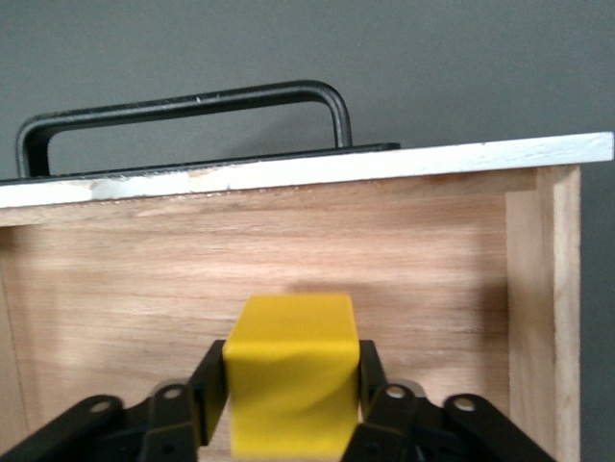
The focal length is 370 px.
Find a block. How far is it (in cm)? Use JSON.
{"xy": [291, 346], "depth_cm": 13.6}
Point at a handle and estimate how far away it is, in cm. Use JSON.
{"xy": [35, 135], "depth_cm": 18.5}
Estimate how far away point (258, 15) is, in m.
0.28
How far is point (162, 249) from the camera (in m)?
0.21
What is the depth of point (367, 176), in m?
0.12
